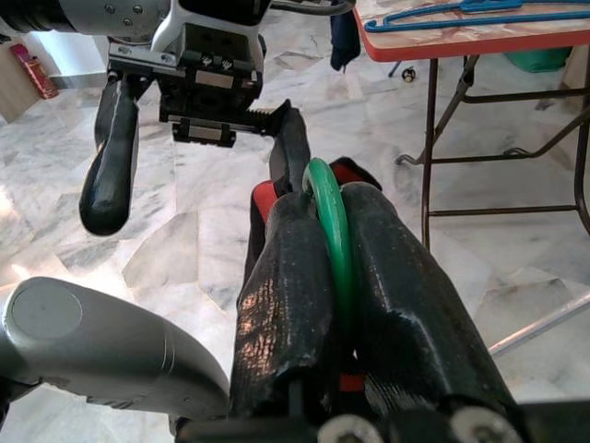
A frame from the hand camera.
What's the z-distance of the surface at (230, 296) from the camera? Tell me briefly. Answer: The scene depth at the surface at (230, 296) is 1085 millimeters.
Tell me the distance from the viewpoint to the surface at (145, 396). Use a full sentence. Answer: The camera is separated from the surface at (145, 396) by 383 millimeters.
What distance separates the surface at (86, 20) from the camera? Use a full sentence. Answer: The surface at (86, 20) lies at roughly 238 millimeters from the camera.
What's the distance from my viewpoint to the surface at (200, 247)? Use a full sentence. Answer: The range from the camera to the surface at (200, 247) is 1231 millimeters.
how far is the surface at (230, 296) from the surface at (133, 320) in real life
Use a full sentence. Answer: The distance from the surface at (133, 320) to the surface at (230, 296) is 737 millimeters.
